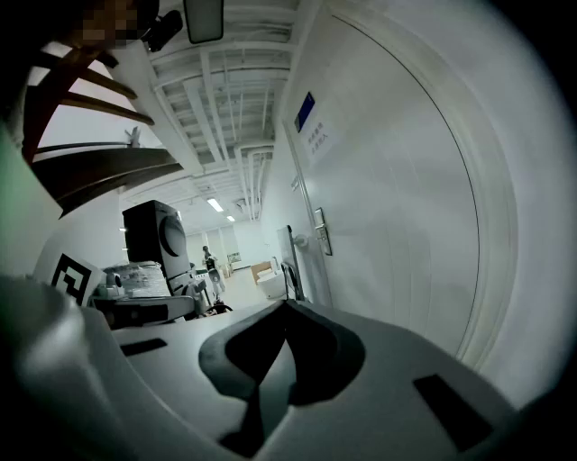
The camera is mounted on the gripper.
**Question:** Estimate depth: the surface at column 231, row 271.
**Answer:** Looks like 5.152 m.

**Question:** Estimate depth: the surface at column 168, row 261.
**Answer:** Looks like 1.061 m.

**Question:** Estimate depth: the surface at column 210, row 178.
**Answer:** Looks like 2.438 m.

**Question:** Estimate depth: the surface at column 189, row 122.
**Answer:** Looks like 1.092 m.

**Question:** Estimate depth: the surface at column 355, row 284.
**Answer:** Looks like 0.690 m.

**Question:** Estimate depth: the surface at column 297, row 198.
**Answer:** Looks like 1.313 m.

